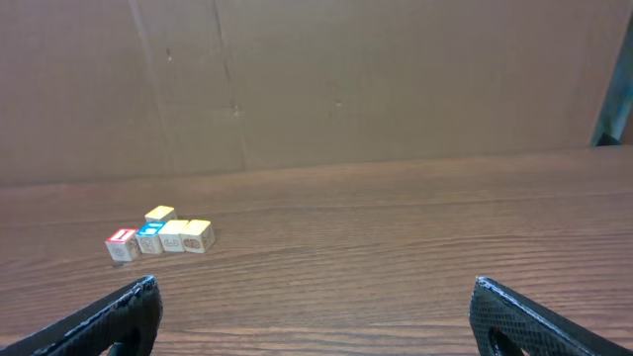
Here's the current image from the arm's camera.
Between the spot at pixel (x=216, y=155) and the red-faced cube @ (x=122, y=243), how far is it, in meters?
0.270 m.
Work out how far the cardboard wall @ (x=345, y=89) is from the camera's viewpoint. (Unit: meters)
0.576 m.
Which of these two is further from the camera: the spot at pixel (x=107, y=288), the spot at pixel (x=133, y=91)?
The spot at pixel (x=133, y=91).
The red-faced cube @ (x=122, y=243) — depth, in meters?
0.405 m.
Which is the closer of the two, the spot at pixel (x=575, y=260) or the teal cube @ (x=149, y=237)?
The spot at pixel (x=575, y=260).
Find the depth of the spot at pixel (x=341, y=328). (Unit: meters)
0.297 m.
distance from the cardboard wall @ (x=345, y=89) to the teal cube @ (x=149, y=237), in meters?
0.393 m.
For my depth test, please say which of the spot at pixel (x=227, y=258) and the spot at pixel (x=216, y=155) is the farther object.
The spot at pixel (x=216, y=155).
